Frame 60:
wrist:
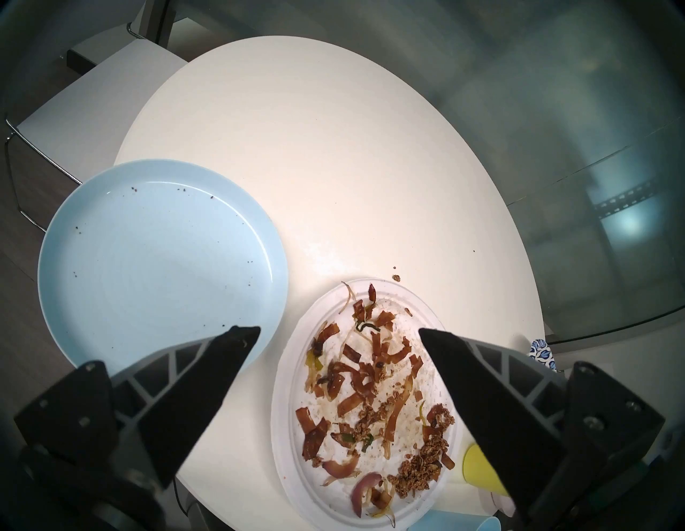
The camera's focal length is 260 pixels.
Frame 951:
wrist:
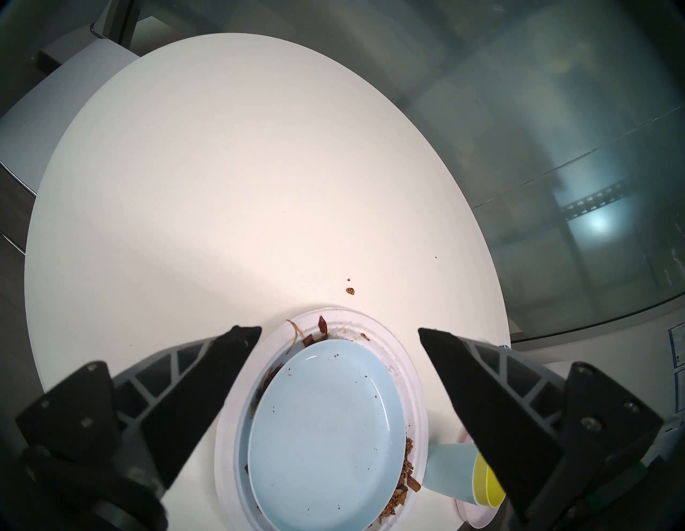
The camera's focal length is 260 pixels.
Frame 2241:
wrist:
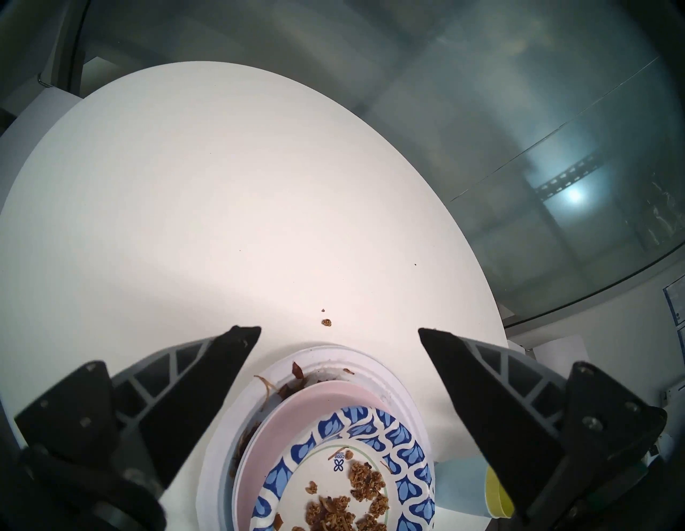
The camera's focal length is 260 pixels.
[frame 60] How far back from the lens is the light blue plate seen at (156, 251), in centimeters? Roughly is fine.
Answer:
Approximately 19 centimeters.
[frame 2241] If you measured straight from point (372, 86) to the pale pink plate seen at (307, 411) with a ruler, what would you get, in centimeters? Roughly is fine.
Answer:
The distance is about 80 centimeters.
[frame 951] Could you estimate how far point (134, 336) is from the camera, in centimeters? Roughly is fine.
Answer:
I'd estimate 17 centimeters.
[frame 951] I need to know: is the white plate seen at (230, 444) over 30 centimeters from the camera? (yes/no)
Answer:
No.
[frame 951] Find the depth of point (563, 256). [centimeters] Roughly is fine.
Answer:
It's 101 centimeters away.
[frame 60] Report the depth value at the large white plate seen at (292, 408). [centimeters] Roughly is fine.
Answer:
Approximately 20 centimeters.
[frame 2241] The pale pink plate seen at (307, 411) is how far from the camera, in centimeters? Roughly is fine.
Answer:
About 19 centimeters from the camera.
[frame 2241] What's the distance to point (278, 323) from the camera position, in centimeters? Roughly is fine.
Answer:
It's about 26 centimeters away.
